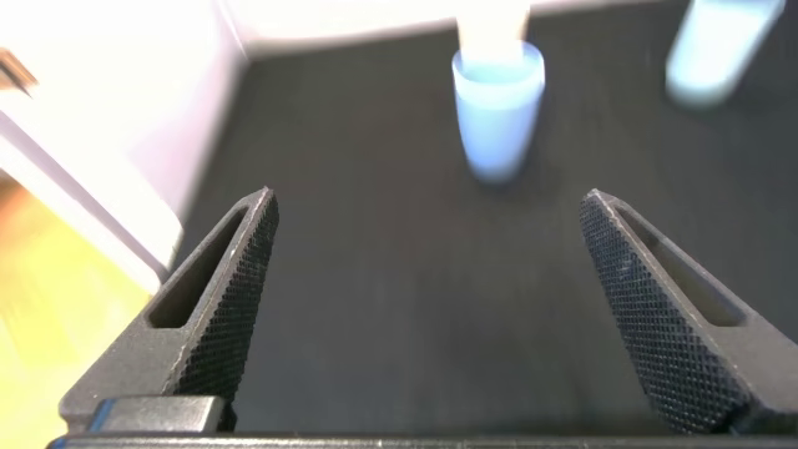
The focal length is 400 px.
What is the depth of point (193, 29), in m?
0.56
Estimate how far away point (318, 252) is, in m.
0.38
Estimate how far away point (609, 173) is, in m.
0.39
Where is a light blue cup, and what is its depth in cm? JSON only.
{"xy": [508, 112], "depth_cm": 33.4}
